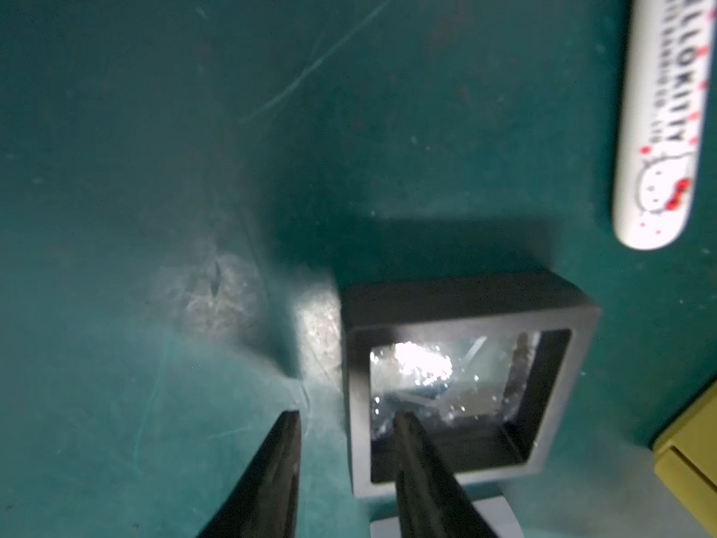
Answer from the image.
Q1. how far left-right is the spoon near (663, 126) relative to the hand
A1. right 7.4 cm

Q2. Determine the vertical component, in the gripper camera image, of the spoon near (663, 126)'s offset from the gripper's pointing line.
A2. up 8.3 cm

